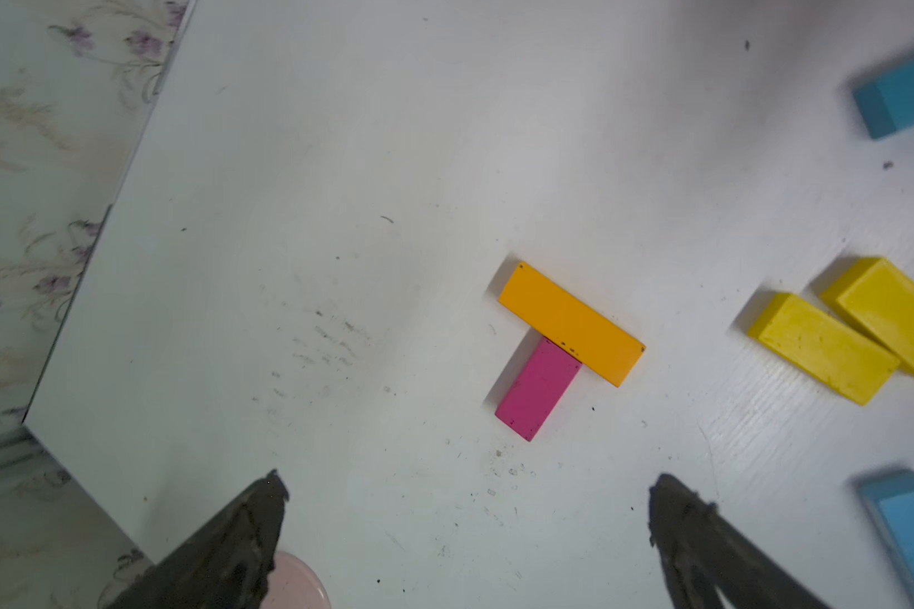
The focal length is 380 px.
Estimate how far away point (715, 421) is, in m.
0.230
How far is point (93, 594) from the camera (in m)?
0.345
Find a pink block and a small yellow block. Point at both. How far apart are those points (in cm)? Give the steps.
Pink block: pixel (551, 367), depth: about 23.8 cm
Small yellow block: pixel (815, 342), depth: about 20.5 cm
Offset across the image: about 13.8 cm
Depth offset = 23.8 - 20.5 = 3.3 cm
Straight-line distance = sqrt(offset across the image^2 + depth offset^2) = sqrt(13.8^2 + 3.3^2) = 14.2 cm
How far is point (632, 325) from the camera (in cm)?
23.9
